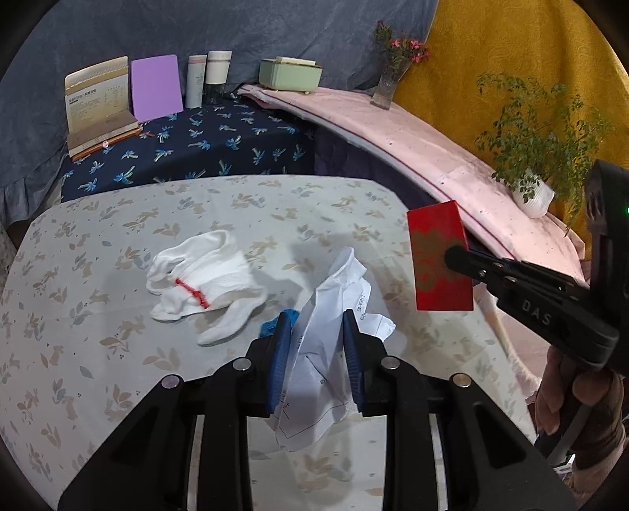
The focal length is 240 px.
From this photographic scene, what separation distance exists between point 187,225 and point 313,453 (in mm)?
265

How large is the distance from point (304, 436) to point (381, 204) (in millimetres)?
353

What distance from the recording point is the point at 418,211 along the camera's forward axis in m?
0.192

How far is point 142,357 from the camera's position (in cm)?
14.9

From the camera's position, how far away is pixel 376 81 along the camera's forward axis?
38.53 inches

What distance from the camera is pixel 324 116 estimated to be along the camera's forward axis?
551 millimetres

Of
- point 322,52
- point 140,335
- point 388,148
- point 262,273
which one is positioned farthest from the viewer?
point 322,52

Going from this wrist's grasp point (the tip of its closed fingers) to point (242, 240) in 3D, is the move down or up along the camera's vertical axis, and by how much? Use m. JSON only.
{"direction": "up", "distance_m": 0.051}

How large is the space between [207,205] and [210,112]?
1.745 ft

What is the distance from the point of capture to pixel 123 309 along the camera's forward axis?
0.169 meters

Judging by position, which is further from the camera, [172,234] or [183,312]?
[172,234]

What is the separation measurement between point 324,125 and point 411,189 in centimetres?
28.2

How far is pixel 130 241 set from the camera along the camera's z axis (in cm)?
21.9

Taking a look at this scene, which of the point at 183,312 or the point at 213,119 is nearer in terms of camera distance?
the point at 183,312

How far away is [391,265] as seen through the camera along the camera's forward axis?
11.26 inches

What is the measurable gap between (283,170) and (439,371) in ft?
2.185

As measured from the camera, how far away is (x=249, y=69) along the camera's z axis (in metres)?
0.661

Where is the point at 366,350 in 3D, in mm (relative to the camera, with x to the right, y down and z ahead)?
(19, 35, 82)

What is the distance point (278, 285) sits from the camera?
0.760 feet

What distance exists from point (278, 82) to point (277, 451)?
2.834 feet

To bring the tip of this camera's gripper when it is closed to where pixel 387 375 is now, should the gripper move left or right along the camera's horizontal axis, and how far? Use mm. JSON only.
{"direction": "right", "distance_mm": 23}

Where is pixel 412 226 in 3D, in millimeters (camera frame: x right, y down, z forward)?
(85, -25, 197)

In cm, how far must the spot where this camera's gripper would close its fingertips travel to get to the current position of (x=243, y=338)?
9.0

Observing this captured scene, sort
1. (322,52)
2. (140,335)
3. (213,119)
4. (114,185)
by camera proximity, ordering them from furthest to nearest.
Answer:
1. (322,52)
2. (213,119)
3. (114,185)
4. (140,335)

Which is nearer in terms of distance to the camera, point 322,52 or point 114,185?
point 114,185

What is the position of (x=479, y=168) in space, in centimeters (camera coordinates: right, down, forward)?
(60.7, -32.1, 70.2)

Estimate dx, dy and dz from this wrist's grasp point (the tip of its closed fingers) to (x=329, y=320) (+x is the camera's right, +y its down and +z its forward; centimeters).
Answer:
(0.7, -0.4, -2.1)
